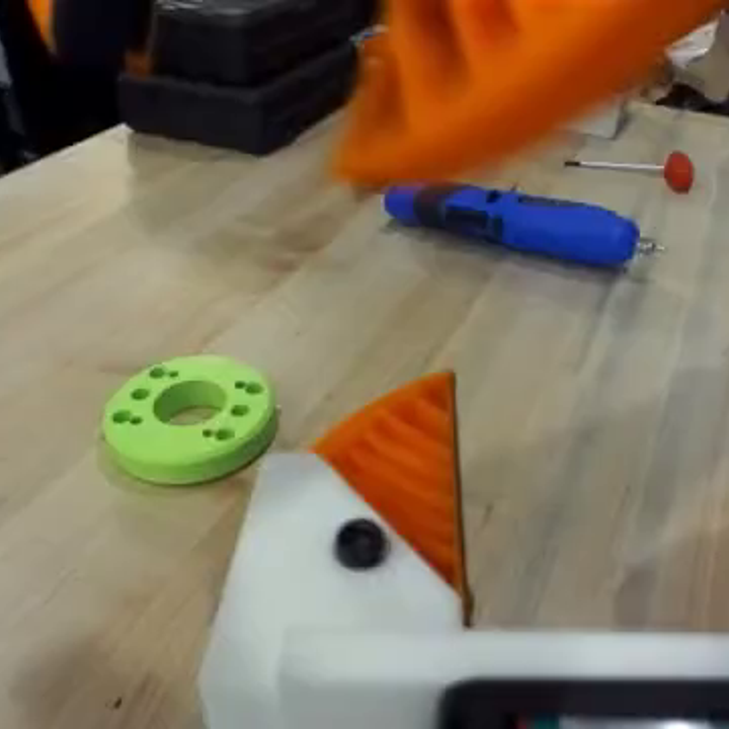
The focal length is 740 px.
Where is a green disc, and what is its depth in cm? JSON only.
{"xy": [189, 418], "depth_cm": 41.6}
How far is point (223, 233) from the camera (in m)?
0.596
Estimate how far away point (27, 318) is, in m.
0.487
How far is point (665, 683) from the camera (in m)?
0.098
